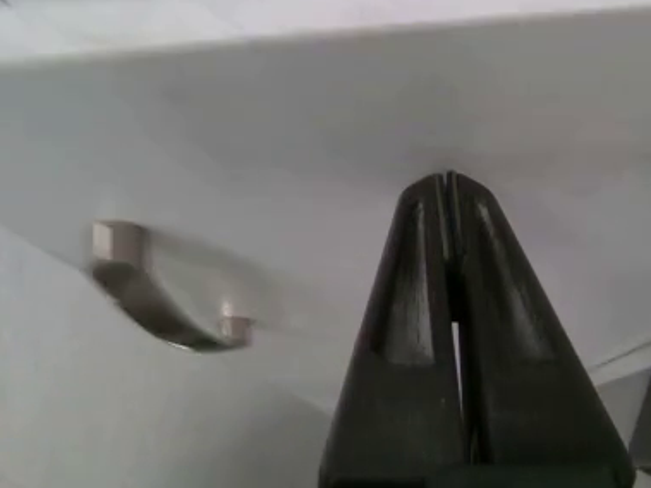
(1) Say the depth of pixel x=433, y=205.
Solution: 14.2 cm
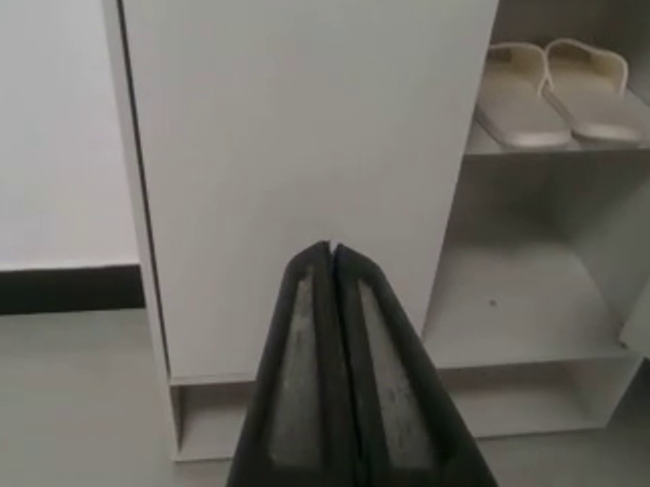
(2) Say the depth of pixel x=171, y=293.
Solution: 56.2 cm
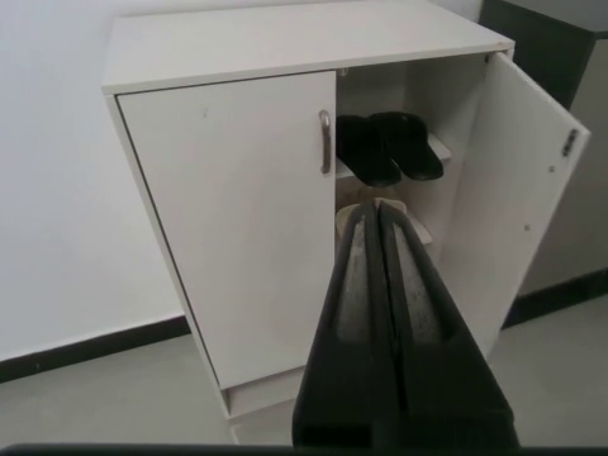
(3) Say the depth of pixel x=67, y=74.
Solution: 68.3 cm
